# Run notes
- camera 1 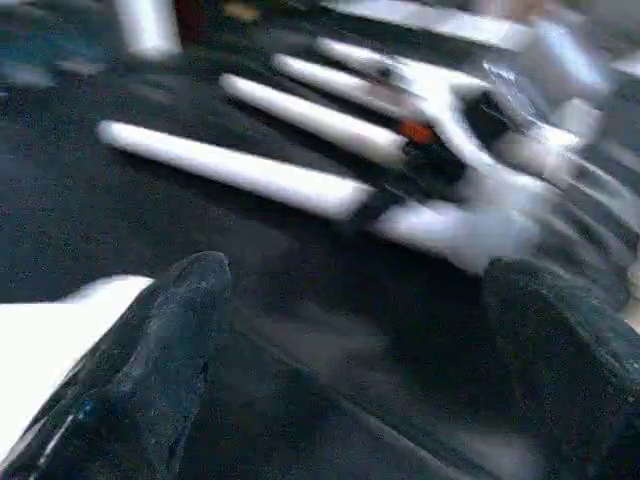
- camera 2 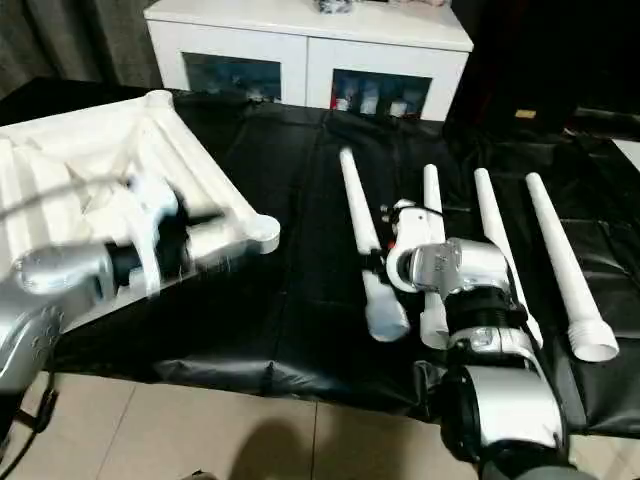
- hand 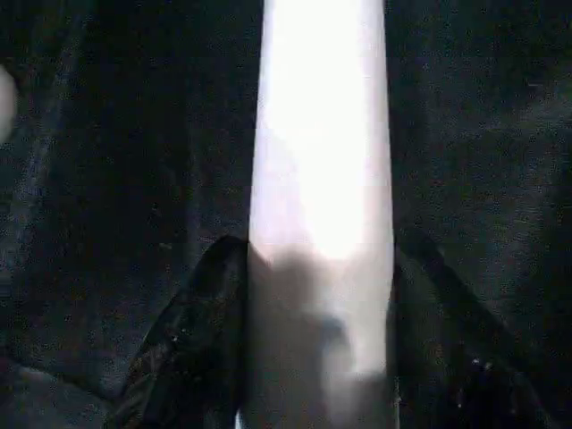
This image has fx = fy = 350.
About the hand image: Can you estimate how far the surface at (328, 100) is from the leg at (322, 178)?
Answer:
approx. 2.0cm
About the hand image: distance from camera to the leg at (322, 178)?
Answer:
approx. 8.3cm
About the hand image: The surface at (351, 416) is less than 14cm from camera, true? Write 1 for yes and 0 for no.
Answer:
1
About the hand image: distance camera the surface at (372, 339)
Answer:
approx. 8.0cm
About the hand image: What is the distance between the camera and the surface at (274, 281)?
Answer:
approx. 8.2cm
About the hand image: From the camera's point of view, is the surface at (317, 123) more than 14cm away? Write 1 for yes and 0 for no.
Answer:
0
